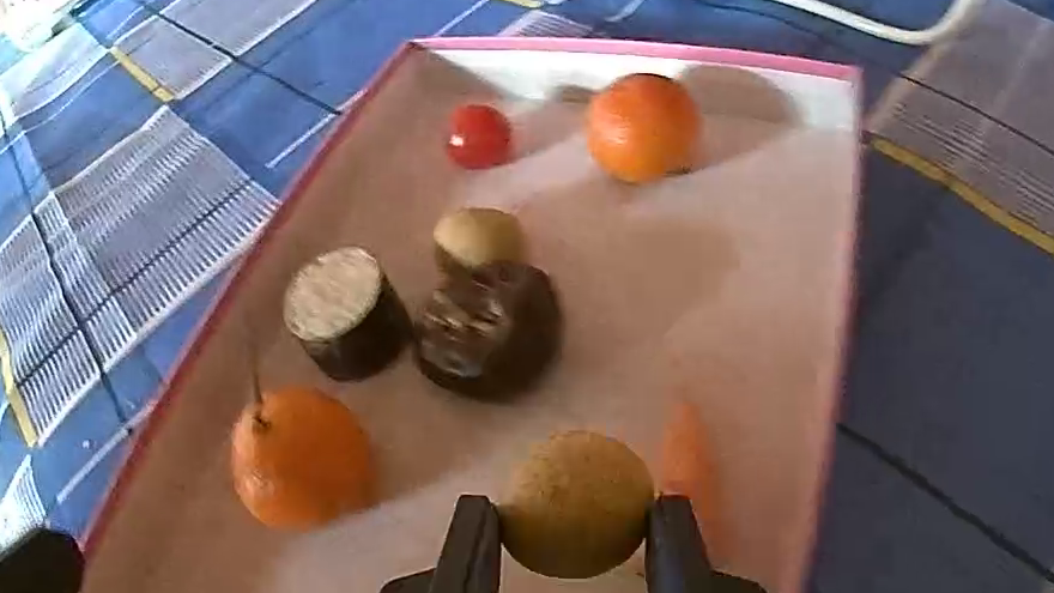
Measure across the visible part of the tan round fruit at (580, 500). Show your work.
True size ≈ 2.5 cm
Endpoints: (545, 574), (610, 439)
Size in pixels = √((610 − 545)² + (574 − 439)²) = 150 px
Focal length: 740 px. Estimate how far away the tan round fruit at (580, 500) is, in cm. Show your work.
Distance = focal length × true size / size in pixels = 740 × 2.5 / 150 = 12.3 cm
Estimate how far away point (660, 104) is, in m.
0.24
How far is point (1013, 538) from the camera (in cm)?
17.3
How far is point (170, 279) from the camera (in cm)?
28.3
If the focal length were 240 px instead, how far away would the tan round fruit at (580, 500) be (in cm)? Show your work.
Distance = focal length × true size / size in pixels = 240 × 2.5 / 150 = 4.0 cm
